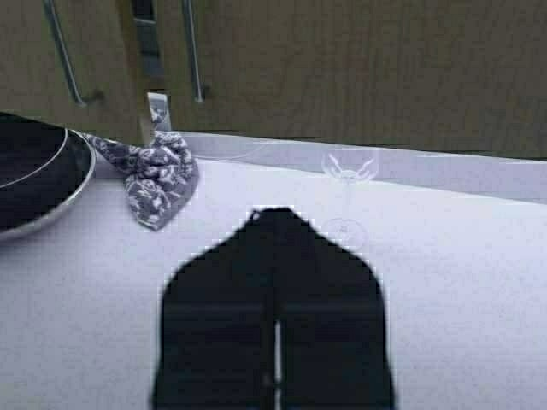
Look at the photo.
Measured in 3D, the distance from point (x=68, y=196) to point (x=326, y=195) is 0.38 meters.
Between point (x=25, y=135) and point (x=96, y=112), the nearer to the camera turns out to be point (x=96, y=112).
Of point (x=18, y=125) and point (x=108, y=379), the camera is closer to point (x=108, y=379).
The distance between the lens and point (x=16, y=55) is 0.45 meters.
